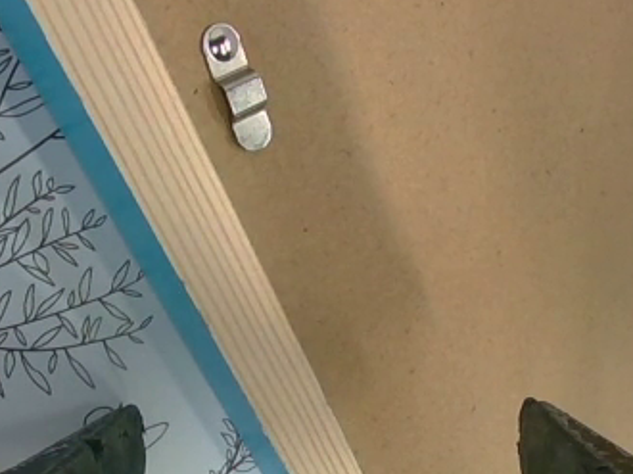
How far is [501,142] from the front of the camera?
18.2 centimetres

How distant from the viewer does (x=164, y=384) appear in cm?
15.3

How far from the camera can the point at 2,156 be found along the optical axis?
12.9 centimetres

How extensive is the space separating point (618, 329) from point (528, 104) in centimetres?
8.4

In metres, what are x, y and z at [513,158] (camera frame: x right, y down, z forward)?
(0.048, -0.019, 0.185)

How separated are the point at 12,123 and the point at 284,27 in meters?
0.051

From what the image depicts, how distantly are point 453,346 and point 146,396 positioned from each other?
0.077m

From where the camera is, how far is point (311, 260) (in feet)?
0.513

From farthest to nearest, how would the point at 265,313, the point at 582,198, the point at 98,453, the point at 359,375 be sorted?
the point at 582,198, the point at 359,375, the point at 265,313, the point at 98,453

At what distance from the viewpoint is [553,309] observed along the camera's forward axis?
206 millimetres

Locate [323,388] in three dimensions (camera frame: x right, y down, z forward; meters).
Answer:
(0.001, 0.033, 0.164)

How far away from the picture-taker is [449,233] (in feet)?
0.582

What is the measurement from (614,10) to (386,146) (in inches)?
3.15

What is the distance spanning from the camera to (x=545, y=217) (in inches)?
7.74

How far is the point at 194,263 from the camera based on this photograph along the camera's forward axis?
13.1 cm

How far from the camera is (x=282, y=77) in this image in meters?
0.145

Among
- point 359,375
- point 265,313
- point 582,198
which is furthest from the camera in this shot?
point 582,198

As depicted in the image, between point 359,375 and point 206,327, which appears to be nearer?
point 206,327

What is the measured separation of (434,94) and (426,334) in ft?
0.182

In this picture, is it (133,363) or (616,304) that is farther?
(616,304)

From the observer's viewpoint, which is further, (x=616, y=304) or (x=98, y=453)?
(x=616, y=304)

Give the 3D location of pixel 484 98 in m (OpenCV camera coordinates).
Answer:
(0.038, -0.031, 0.176)
